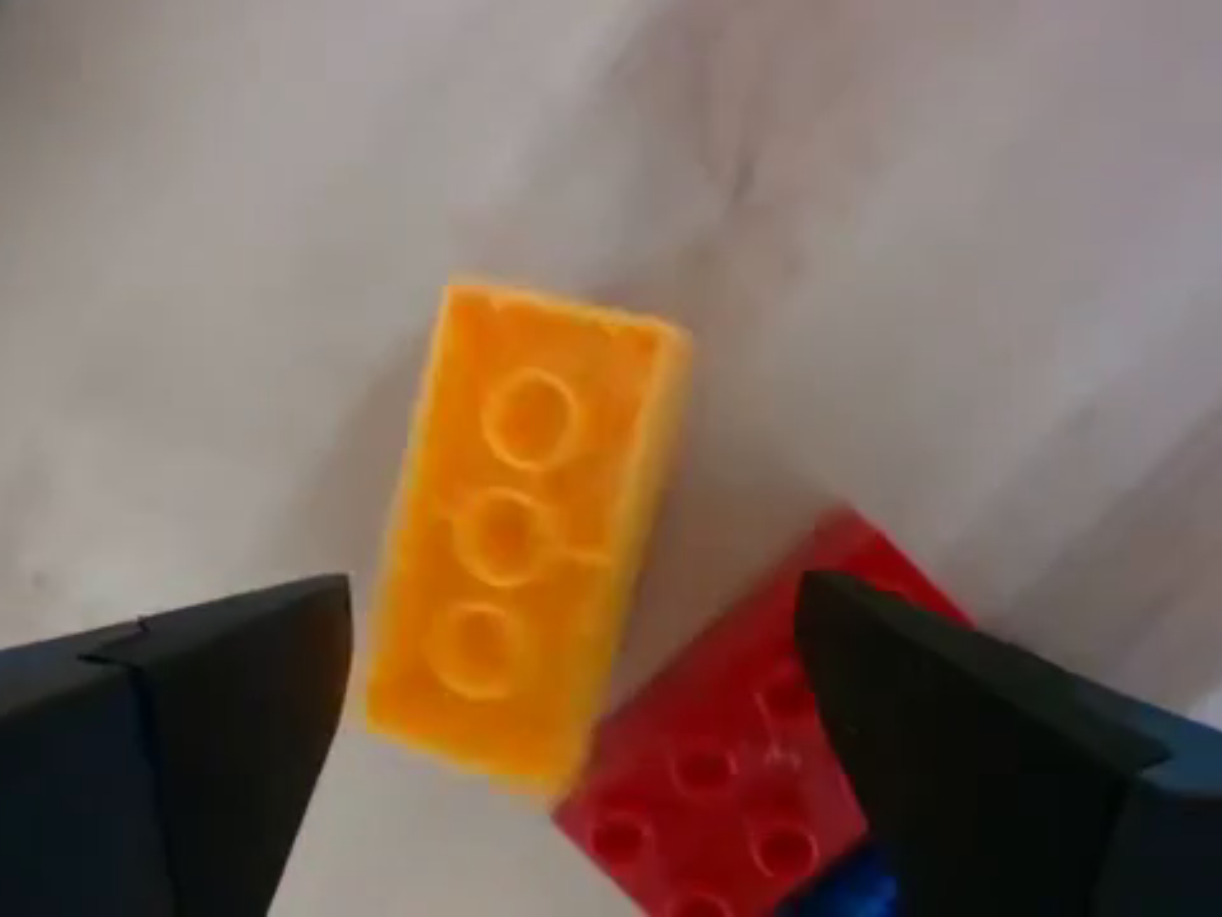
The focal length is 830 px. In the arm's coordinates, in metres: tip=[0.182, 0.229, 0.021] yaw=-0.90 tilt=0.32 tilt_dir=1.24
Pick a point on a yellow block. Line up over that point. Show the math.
Yellow block: pixel (528, 520)
Where the gripper would land: (573, 610)
Offset right in the picture: about -0.006 m
Offset up in the picture: about 0.012 m
Picture right, in the arm's axes = (cos(yaw), sin(yaw)) = (cos(-0.90), sin(-0.90)) = (0.622, -0.783)
Picture up, in the arm's axes = (-sin(yaw), cos(yaw)) = (0.783, 0.622)
Move = offset right * picture right + offset up * picture up = -0.006 * (0.622, -0.783) + 0.012 * (0.783, 0.622) = (0.006, 0.012) m
Goal = tip + move = (0.182, 0.229) + (0.006, 0.012) = (0.188, 0.241) m
Length of the move = sqrt(0.006^2 + 0.012^2) = 0.013 m
Lined up to begin with (within 0.02 m)? 0.013 < 0.02, so yes
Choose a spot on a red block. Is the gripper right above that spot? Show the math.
Red block: pixel (744, 767)
Where the gripper would land: (573, 610)
Offset right in the picture: about 0.022 m
Offset up in the picture: about -0.022 m
Picture right, in the arm's axes = (cos(yaw), sin(yaw)) = (cos(-0.90), sin(-0.90)) = (0.622, -0.783)
Picture up, in the arm's axes = (-sin(yaw), cos(yaw)) = (0.783, 0.622)
Move = offset right * picture right + offset up * picture up = 0.022 * (0.622, -0.783) + (-0.022) * (0.783, 0.622) = (-0.004, -0.031) m
Goal = tip + move = (0.182, 0.229) + (-0.004, -0.031) = (0.178, 0.198) m
Length of the move = sqrt((-0.004)^2 + (-0.031)^2) = 0.031 m
Lined up (within 0.02 m)? 0.031 >= 0.02, so no
